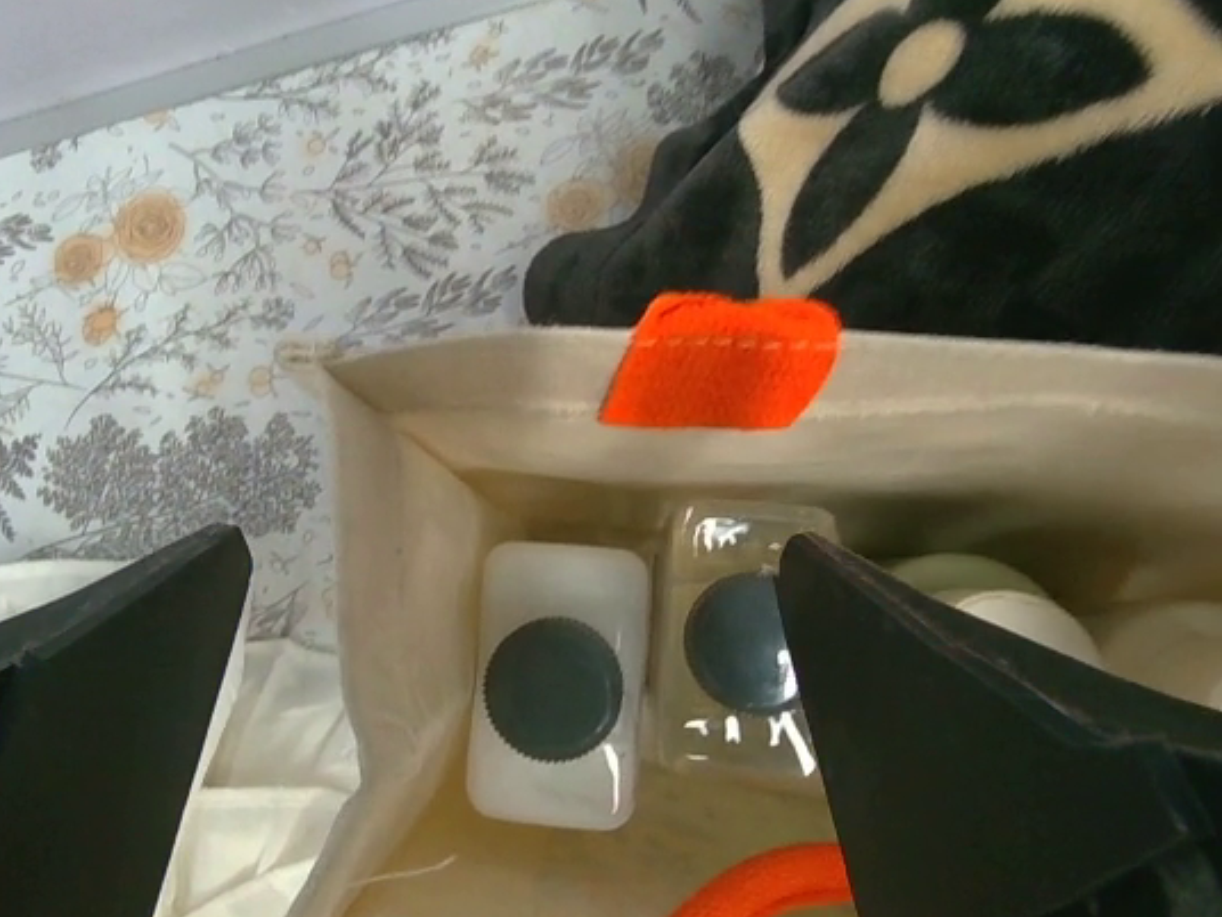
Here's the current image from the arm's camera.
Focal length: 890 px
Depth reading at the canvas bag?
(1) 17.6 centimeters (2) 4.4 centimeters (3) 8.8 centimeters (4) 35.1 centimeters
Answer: 1
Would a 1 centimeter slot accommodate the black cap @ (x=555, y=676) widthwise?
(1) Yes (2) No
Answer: 2
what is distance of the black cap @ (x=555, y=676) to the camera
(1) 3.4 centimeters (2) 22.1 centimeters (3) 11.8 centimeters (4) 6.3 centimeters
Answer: 2
